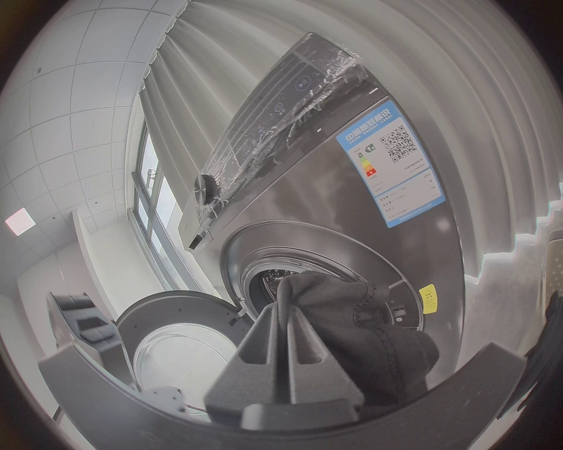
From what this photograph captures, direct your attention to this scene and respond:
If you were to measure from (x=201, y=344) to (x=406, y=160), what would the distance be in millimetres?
537

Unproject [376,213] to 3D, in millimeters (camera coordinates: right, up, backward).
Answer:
(98, 12, -143)

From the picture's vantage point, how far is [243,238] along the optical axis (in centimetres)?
28.0

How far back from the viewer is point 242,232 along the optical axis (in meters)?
0.271

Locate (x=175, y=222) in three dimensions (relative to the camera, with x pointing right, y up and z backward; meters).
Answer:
(-1.515, 0.034, -1.905)

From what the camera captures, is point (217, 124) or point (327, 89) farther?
point (217, 124)

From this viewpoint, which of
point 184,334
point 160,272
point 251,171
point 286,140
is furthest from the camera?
point 160,272

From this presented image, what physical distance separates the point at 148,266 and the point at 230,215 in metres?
3.912

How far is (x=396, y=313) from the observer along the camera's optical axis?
0.174 m

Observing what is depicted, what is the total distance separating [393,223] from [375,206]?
27mm

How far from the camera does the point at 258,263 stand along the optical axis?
0.926 ft

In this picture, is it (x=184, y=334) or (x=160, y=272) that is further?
(x=160, y=272)

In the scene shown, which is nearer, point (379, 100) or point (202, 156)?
point (379, 100)

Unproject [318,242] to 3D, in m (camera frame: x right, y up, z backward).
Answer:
(0.048, -0.023, -0.199)

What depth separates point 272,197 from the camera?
0.658 feet

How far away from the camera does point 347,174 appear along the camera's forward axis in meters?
0.144

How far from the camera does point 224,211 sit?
262mm

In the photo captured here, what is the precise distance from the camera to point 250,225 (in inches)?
9.62

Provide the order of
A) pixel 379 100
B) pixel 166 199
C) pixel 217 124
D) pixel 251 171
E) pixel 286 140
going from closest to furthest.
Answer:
pixel 379 100
pixel 286 140
pixel 251 171
pixel 217 124
pixel 166 199

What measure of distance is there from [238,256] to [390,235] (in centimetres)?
27.7

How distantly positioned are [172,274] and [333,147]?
3.628 metres

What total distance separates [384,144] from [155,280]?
4.070 m

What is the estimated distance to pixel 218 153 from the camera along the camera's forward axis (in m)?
0.227
